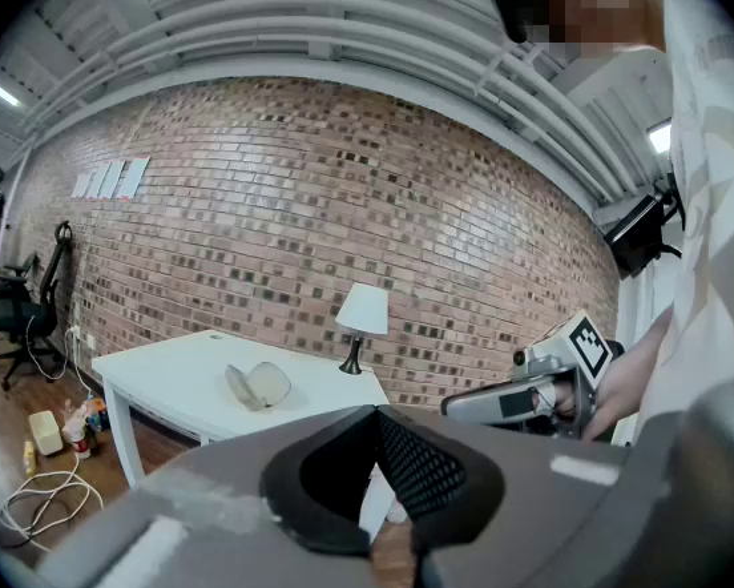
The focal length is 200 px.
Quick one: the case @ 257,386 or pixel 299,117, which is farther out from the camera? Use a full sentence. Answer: Of pixel 299,117 and the case @ 257,386, the one sitting further away is pixel 299,117.
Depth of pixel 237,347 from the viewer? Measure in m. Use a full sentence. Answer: From where the picture was taken, pixel 237,347 is about 0.707 meters away.
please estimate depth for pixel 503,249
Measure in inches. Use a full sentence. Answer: In this image, the depth of pixel 503,249 is roughly 40.9 inches.
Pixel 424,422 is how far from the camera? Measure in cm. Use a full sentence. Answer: Measured from the camera, pixel 424,422 is 8.2 centimeters away.
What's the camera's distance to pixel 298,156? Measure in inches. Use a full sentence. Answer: The depth of pixel 298,156 is 35.2 inches.
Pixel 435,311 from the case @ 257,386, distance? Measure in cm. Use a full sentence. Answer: The segment joining pixel 435,311 and the case @ 257,386 has a length of 82.2 centimeters.
